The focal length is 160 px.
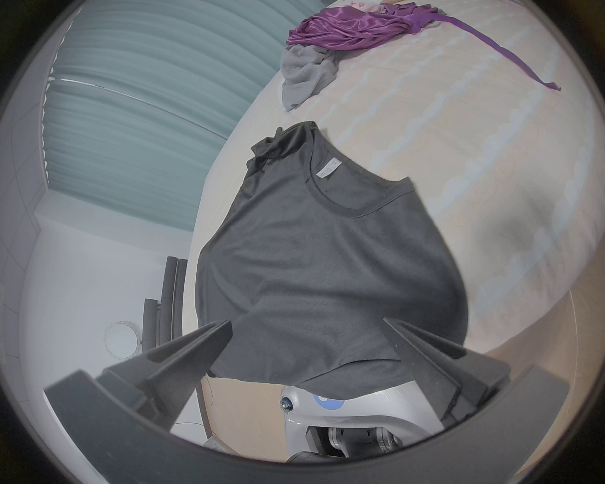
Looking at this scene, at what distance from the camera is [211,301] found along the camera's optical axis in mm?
395

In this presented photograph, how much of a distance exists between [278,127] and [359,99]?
0.710ft

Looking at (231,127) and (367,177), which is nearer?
(367,177)

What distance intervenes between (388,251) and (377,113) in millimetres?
174

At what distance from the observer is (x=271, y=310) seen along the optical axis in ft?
0.70

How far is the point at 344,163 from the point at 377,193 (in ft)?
0.21

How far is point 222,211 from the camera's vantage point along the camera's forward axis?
1.657ft

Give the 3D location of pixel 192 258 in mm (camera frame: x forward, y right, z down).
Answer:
(768, -582, 85)

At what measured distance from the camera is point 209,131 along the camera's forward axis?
4.084 ft

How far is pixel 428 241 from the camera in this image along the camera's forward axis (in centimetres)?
10.6

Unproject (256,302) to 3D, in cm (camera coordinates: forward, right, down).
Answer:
(24.2, -7.0, 9.3)

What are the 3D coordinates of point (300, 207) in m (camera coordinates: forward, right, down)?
(0.221, -0.002, -0.048)

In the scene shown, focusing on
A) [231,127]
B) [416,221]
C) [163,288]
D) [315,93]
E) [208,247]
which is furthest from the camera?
[163,288]

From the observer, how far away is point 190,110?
39.97 inches

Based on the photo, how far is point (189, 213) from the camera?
6.601ft

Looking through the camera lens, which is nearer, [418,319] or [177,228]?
[418,319]

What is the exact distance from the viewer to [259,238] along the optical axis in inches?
10.98

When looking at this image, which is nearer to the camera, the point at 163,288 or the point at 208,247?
the point at 208,247

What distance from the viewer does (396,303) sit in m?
0.11

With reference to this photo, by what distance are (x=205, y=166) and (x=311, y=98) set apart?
5.684 ft

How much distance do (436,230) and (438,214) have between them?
13mm

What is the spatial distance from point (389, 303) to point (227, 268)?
34.0 cm

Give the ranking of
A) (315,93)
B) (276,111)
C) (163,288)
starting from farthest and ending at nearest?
(163,288) → (276,111) → (315,93)
